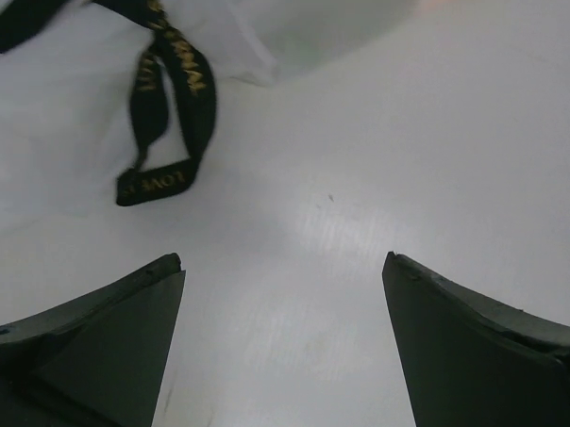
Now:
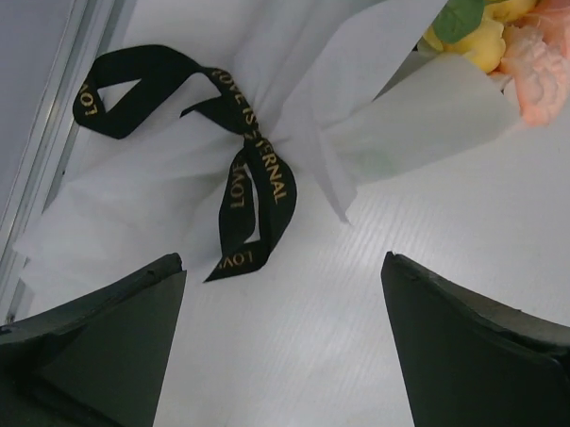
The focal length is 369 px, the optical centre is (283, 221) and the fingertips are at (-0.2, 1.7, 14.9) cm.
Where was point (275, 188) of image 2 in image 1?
[189, 77]
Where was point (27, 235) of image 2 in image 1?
out of view
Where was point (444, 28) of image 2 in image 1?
out of view
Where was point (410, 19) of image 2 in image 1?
out of view
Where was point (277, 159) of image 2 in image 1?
[191, 48]
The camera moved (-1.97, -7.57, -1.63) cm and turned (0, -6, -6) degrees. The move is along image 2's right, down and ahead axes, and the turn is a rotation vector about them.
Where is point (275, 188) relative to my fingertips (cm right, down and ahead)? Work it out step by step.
In image 1: (189, 77)
Lens distortion: small
With the camera's turn undone = (189, 77) rotated by (0, 6, 6) degrees = (244, 73)
Disparity in y = 73 - 188 = -115 px
Pixels from centre = 73 - 221 = -148 px
Depth = (focal length * move down - pixels from centre * move ahead) / disparity = (369 * (-7.57) - (-148) * (-1.63)) / (-115) = (-2793.33 - 241.24) / (-115) = -3034.57 / (-115) = 26.4 cm
Right of the camera = (x - centre x) * depth / focal length = (275 - 283) * 26.4 / 369 = -0.6 cm
Down from the camera = (y - centre y) * depth / focal length = (188 - 221) * 26.4 / 369 = -2.4 cm
Offset = (right, down, depth) - fingertips = (-0.6, -2.4, 26.4) - (-0.2, 1.7, 14.9) = (-0.4, -4.1, 11.5) cm
Would closing now pinch that exact spot? no
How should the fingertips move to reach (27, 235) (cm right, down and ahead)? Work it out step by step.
In image 1: out of view, so can't triangulate
Estimated depth: about 27.1 cm
Right of the camera = (x - centre x) * depth / focal length = (27 - 283) * 27.1 / 369 = -18.8 cm
Down from the camera = (y - centre y) * depth / focal length = (235 - 221) * 27.1 / 369 = 1.0 cm
Offset = (right, down, depth) - fingertips = (-18.8, 1.0, 27.1) - (-0.2, 1.7, 14.9) = (-18.6, -0.7, 12.2) cm
Would closing now pinch that exact spot? no
